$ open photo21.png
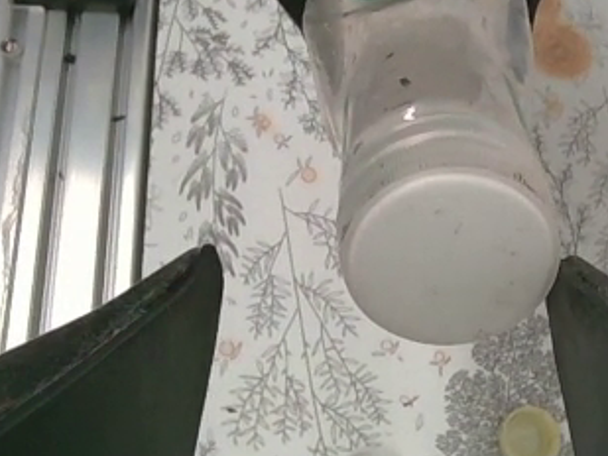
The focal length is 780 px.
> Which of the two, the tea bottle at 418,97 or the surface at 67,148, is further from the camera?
the surface at 67,148
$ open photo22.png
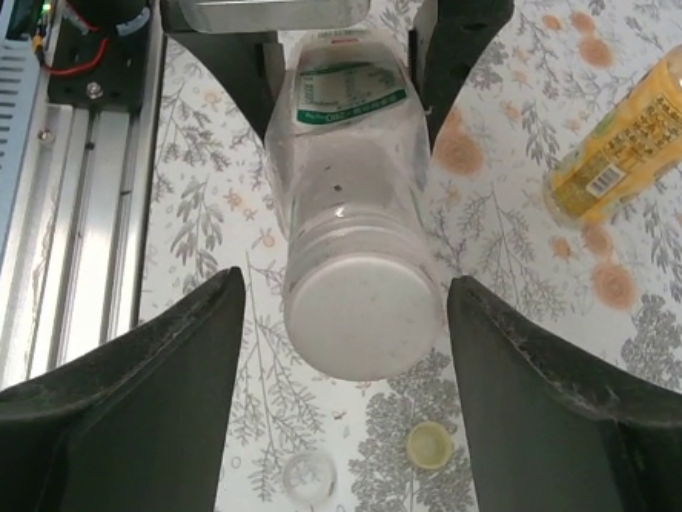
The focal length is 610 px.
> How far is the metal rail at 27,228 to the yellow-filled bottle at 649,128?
0.436 m
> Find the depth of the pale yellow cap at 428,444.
0.427 m
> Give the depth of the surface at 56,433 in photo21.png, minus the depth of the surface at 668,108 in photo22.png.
-0.296 m
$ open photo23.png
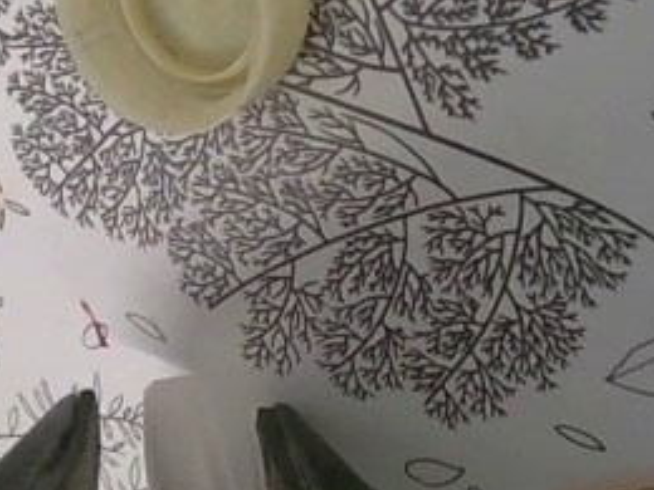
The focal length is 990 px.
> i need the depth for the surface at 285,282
0.137 m
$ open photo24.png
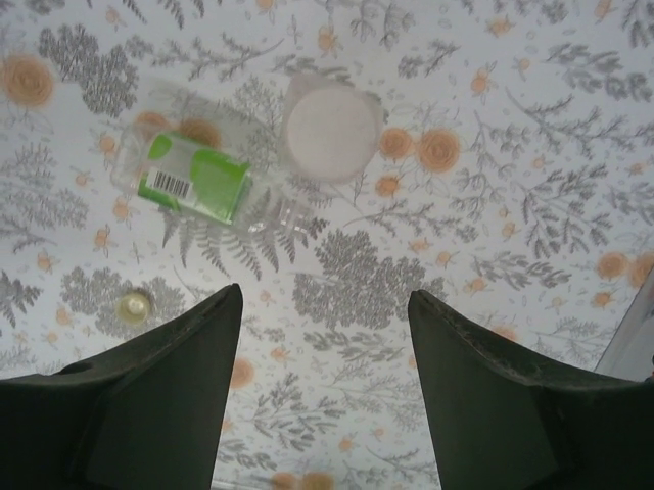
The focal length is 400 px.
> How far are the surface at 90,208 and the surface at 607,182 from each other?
0.489 m
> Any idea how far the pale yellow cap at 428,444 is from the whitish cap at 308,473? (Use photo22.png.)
0.086 m
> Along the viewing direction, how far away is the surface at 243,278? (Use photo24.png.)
0.395 m
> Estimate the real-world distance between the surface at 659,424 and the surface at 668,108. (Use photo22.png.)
0.380 m
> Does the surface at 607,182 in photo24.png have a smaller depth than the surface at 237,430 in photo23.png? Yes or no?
no
